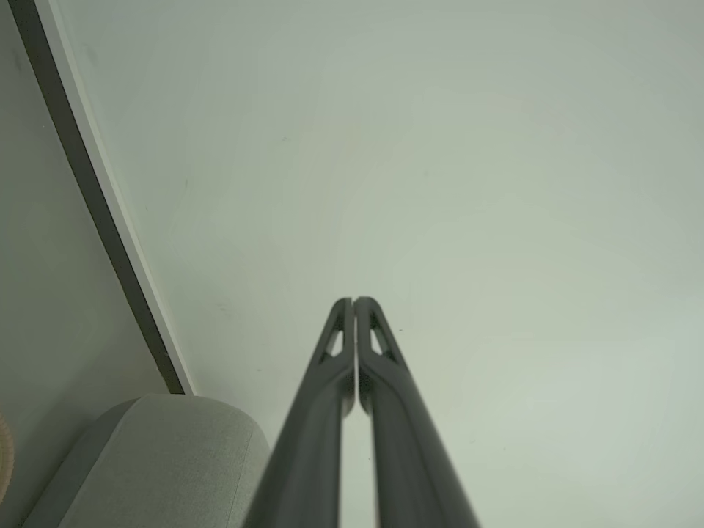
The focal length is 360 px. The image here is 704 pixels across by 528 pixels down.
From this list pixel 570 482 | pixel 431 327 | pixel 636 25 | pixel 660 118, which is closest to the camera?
pixel 636 25

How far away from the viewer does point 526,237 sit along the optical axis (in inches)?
26.73

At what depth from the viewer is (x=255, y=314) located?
2.572ft

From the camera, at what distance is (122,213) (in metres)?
0.651

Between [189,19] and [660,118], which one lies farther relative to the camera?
[660,118]

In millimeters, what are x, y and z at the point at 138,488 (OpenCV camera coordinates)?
(-312, 330, 495)

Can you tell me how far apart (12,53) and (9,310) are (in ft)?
1.229

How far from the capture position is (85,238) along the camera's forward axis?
647 millimetres

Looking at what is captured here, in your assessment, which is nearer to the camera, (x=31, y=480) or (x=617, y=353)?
(x=31, y=480)

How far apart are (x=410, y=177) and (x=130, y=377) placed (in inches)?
28.80

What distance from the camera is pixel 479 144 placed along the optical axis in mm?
591

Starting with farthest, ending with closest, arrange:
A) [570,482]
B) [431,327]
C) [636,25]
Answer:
[570,482], [431,327], [636,25]

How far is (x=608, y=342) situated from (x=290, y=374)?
0.755 metres

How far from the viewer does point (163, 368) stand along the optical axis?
88.3cm

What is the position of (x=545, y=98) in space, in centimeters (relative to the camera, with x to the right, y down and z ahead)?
(29.7, -25.4, 55.4)

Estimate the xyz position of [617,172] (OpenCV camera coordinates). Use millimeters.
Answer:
(454, -156, 611)

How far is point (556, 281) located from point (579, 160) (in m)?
0.249

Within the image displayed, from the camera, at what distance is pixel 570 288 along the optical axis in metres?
0.738

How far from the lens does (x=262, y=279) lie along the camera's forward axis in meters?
0.736

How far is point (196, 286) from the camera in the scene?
0.748 meters

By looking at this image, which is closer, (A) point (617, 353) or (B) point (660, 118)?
(B) point (660, 118)

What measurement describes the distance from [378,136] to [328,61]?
131 mm

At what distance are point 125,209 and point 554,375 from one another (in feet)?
3.332
